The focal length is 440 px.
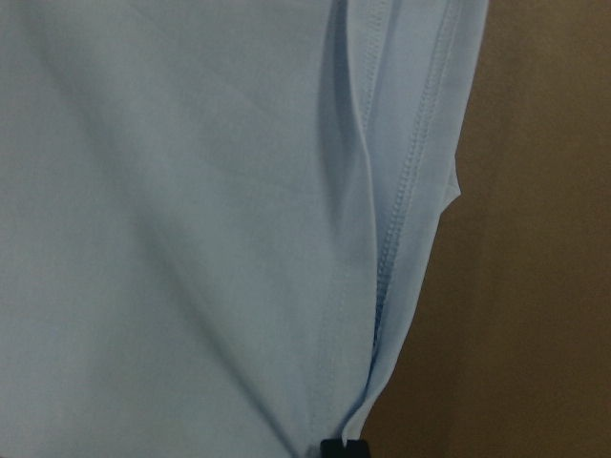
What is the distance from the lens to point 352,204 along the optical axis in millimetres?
192

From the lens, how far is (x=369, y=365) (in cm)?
17.4

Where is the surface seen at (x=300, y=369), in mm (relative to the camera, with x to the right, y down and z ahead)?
(-3, 58, 179)

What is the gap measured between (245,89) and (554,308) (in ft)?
0.569

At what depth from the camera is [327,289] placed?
0.187 m

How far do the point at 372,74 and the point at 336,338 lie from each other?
117mm

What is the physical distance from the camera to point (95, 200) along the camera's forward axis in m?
0.182

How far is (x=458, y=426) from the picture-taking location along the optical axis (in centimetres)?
19.5

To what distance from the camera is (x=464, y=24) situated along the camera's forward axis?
204 mm

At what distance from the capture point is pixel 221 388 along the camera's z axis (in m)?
0.180

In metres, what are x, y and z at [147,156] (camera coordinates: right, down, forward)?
(-0.066, -0.030, 0.183)

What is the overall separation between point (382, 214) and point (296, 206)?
37mm

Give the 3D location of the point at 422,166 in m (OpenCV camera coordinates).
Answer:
(0.051, -0.027, 0.193)

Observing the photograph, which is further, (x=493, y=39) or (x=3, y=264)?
(x=493, y=39)

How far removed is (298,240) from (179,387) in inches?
3.06

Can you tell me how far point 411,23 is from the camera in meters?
0.203

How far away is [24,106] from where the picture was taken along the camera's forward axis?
7.13 inches

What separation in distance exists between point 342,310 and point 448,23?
14.0 cm

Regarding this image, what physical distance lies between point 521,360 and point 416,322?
0.173 feet

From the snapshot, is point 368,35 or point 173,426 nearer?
point 173,426
